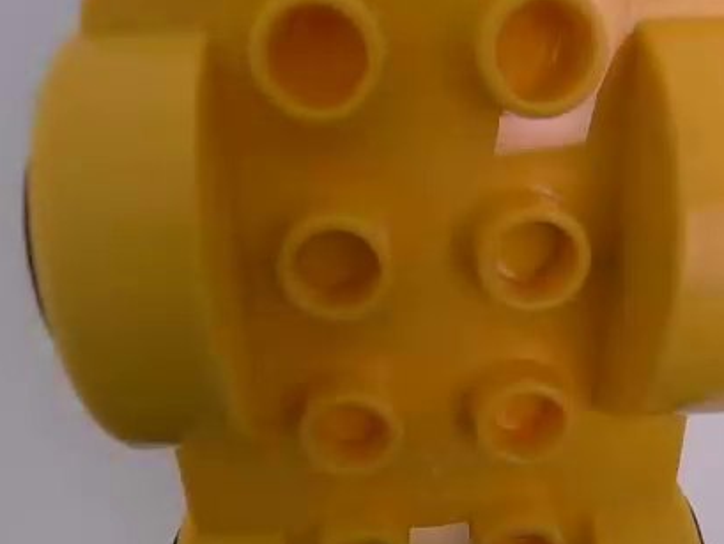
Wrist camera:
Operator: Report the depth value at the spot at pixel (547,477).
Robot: I'd say 6.7 cm.
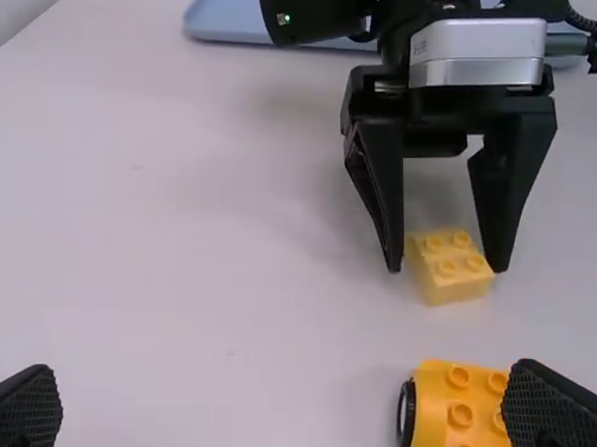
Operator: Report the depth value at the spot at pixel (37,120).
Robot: I'd say 35.9 cm.
